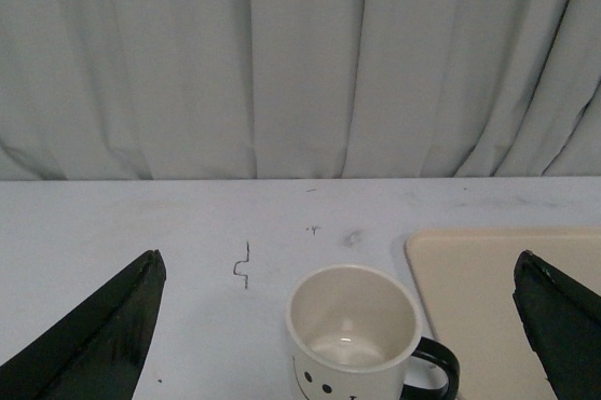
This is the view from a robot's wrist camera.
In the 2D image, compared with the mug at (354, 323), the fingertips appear higher.
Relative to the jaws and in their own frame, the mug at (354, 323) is 2 inches to the right, 10 inches down and 7 inches forward.
